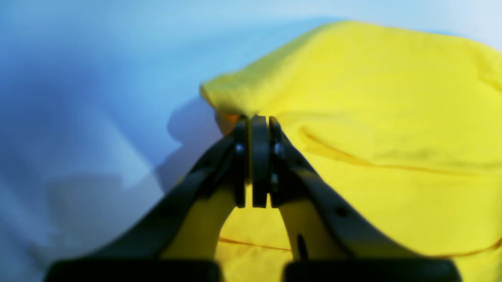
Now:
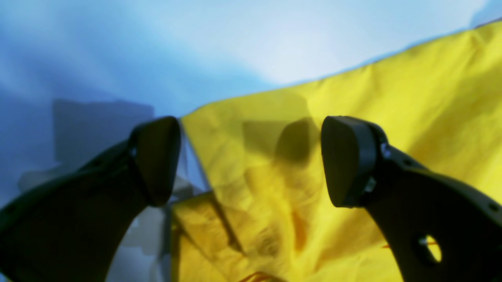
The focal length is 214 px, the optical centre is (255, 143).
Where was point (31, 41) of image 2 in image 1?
[106, 90]
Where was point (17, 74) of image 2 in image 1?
[92, 108]
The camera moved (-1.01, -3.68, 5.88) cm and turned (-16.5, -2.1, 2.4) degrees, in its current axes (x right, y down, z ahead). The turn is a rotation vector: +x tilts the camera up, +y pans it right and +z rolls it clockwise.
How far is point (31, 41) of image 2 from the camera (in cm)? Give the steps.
Match in image 1: (106, 90)
Lens distortion: too large to triangulate
Depth by eye ~ 10.0 cm
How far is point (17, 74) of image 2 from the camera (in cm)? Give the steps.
Match in image 1: (92, 108)
Lens distortion: too large to triangulate
Depth by eye ~ 10.3 cm
